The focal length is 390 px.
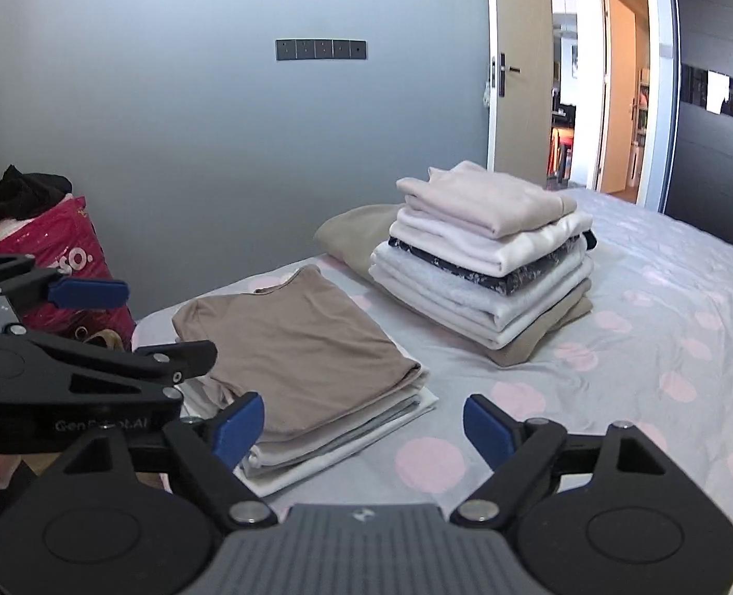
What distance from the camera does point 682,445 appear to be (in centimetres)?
34.2

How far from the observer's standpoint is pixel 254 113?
1.426m

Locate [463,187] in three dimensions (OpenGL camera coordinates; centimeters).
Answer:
(13.5, 15.4, -52.1)

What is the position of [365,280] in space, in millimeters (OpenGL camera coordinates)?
(-2, 31, -727)

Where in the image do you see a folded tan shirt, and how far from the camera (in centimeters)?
[294, 341], 43.3 centimeters

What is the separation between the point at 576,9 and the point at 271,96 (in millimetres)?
3203

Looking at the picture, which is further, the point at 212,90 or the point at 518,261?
the point at 212,90

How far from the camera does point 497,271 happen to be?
43.8 centimetres

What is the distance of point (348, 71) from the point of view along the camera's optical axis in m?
1.543

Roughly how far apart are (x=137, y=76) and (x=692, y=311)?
5.962 ft

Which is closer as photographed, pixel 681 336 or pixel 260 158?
pixel 681 336

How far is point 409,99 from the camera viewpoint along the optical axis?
1762 millimetres

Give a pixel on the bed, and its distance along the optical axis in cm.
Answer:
(658,321), 57.5 cm

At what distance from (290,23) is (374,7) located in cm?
42.5

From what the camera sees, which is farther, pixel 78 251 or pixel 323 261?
pixel 78 251

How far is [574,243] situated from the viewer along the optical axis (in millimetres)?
566

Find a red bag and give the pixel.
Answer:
(61, 248)

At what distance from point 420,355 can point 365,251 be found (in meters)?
0.291

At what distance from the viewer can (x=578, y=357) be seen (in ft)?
1.657

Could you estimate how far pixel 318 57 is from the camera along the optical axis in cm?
144.5
